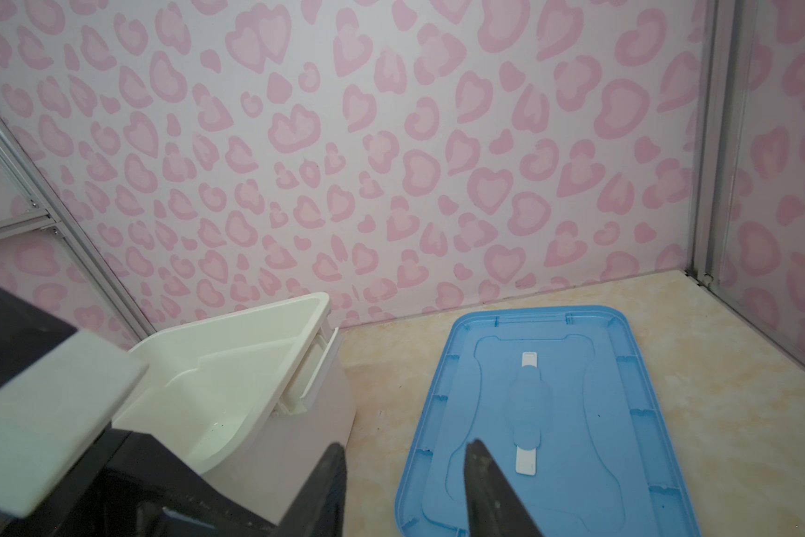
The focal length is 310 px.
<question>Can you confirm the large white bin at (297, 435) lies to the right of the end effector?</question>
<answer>nope</answer>
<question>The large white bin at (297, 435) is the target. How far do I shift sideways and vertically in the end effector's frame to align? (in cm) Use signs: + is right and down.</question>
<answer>[-9.8, 17.3]</answer>
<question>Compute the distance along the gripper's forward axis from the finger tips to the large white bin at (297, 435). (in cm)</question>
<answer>14.5</answer>
